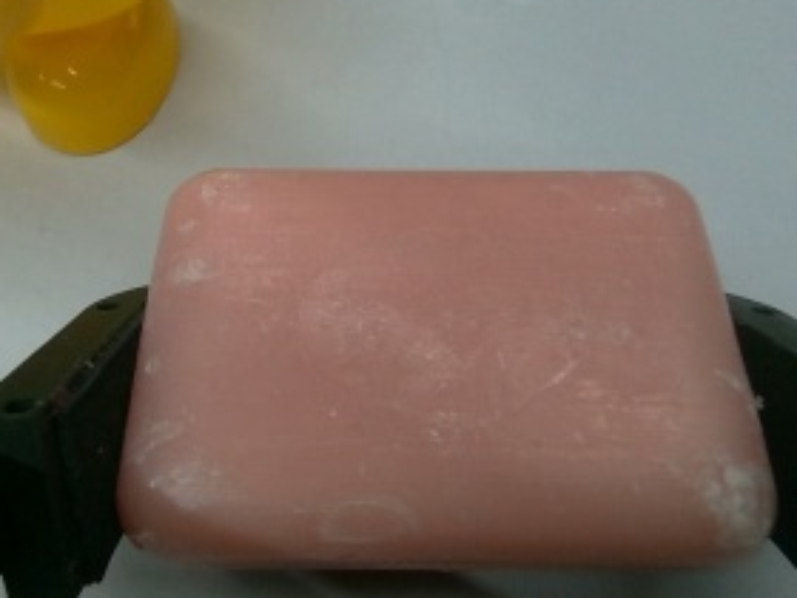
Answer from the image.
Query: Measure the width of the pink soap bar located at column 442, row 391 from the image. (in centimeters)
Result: about 4.6 centimeters
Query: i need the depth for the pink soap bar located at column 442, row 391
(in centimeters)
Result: about 6.6 centimeters
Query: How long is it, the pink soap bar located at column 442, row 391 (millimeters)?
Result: about 68 millimeters
